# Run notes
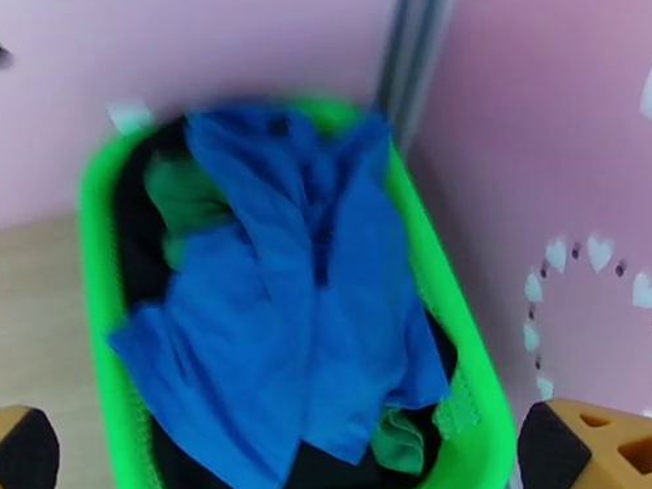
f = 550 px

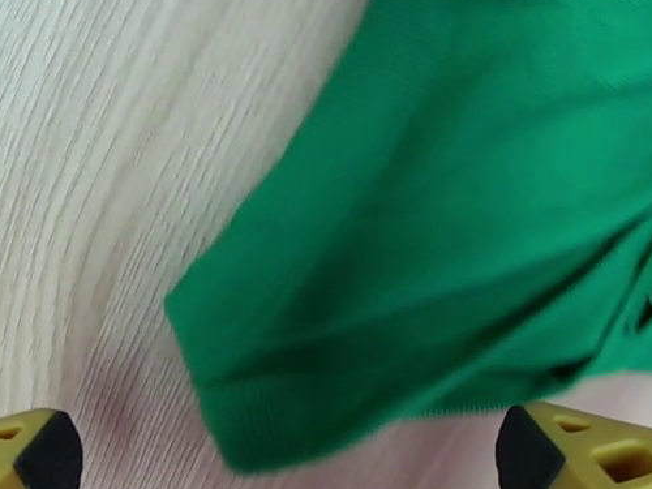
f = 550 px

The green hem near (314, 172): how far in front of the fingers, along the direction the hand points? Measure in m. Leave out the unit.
0.057
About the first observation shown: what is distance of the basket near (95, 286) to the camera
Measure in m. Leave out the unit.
0.374
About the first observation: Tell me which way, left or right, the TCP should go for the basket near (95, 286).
left
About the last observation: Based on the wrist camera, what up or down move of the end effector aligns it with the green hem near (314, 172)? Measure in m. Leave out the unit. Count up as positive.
+0.025
